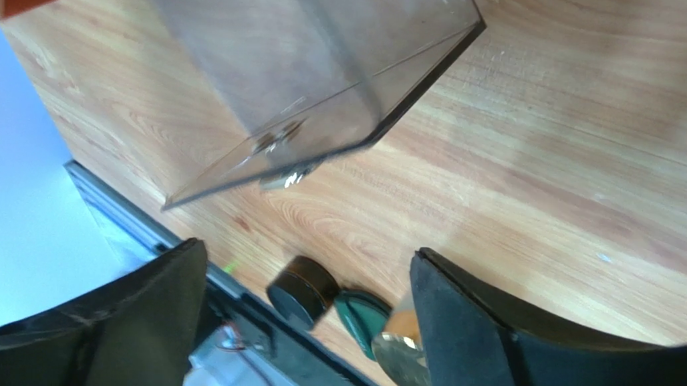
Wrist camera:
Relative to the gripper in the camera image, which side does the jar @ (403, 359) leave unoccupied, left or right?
left
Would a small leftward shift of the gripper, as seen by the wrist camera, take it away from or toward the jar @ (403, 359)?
away from
